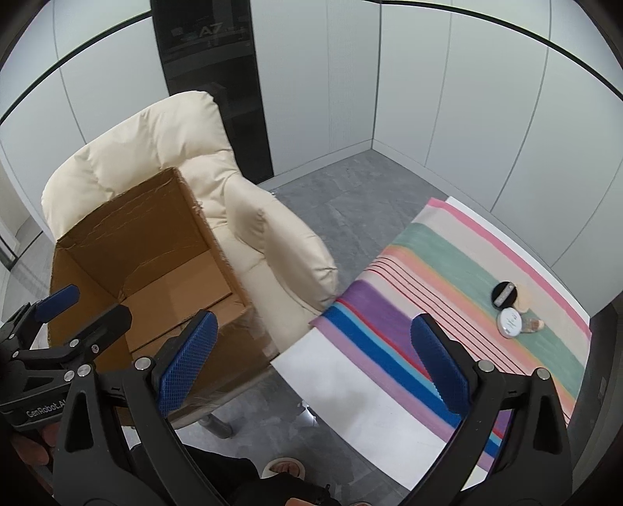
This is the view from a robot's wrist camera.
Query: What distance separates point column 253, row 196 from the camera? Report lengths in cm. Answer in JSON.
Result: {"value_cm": 42.6}
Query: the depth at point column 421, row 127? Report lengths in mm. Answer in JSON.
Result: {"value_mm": 1112}
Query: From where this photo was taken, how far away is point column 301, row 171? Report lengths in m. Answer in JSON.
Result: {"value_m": 1.320}
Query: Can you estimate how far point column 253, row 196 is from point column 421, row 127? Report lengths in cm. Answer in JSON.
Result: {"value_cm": 113.8}
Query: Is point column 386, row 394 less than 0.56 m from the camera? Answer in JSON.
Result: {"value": true}
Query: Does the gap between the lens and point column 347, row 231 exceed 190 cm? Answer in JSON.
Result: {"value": false}
